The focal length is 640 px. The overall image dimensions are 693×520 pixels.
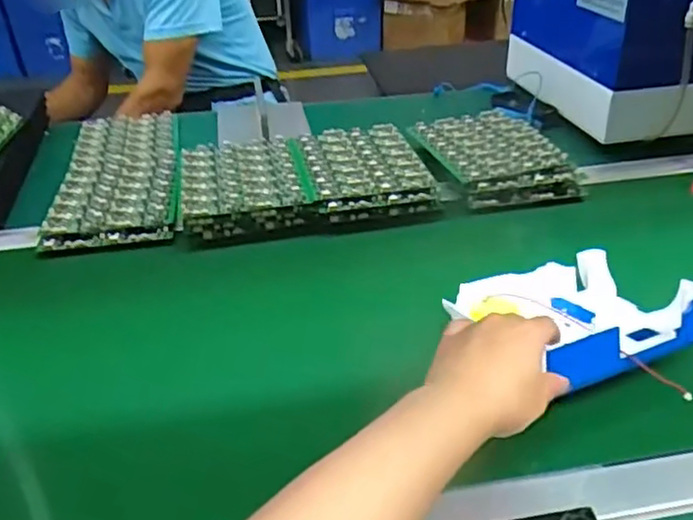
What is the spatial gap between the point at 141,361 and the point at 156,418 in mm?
99

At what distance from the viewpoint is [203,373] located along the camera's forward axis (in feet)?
3.553

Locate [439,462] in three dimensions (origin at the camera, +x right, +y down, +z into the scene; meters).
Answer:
(0.049, 0.108, 0.340)

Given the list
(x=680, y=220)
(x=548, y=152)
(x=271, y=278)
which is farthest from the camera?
(x=271, y=278)

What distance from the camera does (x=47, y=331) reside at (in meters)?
0.889

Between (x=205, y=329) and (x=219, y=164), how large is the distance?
1.212 feet

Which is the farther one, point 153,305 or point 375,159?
point 153,305

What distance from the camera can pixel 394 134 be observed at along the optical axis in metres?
0.870

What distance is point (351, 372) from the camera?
117.6 centimetres

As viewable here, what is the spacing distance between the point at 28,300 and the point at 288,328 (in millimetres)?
439

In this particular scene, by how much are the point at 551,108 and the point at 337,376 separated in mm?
588

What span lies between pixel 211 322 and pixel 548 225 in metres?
0.602

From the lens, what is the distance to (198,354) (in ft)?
3.537

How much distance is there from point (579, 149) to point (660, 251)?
0.230 metres

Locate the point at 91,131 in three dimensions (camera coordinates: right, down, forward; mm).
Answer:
(-393, -198, 980)

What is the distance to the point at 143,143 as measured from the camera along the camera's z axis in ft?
3.073

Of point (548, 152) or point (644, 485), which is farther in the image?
point (548, 152)

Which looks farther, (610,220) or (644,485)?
(610,220)

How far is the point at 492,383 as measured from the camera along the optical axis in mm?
379

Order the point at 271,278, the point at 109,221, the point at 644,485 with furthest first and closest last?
the point at 271,278, the point at 109,221, the point at 644,485

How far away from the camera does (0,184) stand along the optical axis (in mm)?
778

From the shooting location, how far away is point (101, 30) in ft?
4.213

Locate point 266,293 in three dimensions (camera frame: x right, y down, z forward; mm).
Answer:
(-139, 59, 1111)
